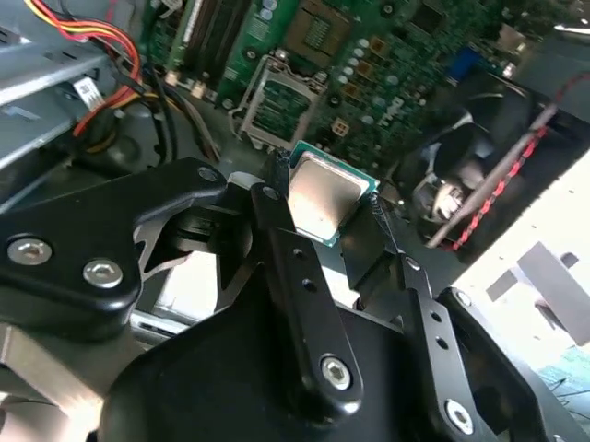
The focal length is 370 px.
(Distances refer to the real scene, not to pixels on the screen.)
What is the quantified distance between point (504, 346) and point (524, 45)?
238 millimetres

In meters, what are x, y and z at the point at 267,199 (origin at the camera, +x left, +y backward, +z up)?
(0.008, -0.110, 0.006)

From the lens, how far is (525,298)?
1.410ft

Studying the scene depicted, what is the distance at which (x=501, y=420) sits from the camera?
90 mm

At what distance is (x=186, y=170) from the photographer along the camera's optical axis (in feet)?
0.339

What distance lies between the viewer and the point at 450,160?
8.54 inches

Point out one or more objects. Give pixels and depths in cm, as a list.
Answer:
- cpu (323, 197): 15.3 cm
- socket (277, 110): 30.6 cm

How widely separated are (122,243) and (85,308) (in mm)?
16

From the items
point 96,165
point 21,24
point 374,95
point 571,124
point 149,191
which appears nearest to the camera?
point 149,191

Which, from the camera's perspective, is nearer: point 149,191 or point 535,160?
point 149,191

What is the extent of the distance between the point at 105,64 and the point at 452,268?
0.298 metres

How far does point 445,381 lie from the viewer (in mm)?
75

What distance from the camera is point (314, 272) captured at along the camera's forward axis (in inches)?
3.40

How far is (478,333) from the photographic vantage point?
105 millimetres

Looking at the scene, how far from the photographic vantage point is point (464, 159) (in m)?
0.205

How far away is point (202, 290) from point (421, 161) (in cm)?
17.4

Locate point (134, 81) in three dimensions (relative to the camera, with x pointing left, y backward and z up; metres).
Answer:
(0.112, -0.253, 0.096)

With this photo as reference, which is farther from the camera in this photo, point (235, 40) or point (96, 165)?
point (96, 165)
